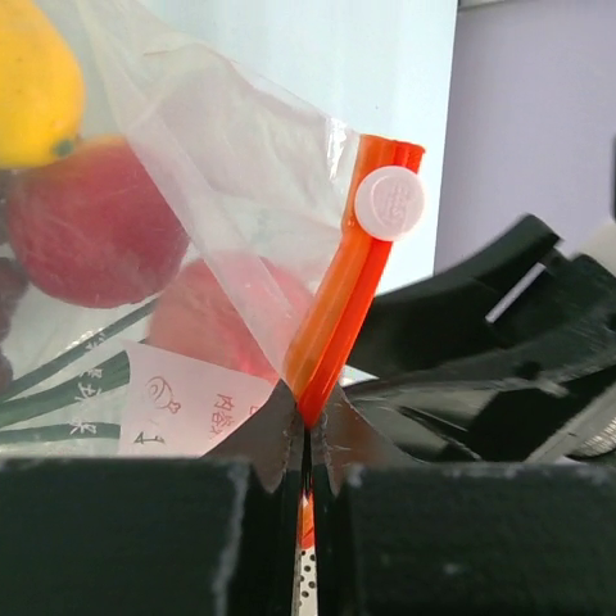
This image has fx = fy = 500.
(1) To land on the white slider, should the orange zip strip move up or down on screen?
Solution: up
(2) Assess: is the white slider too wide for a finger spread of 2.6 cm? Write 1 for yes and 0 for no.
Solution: 0
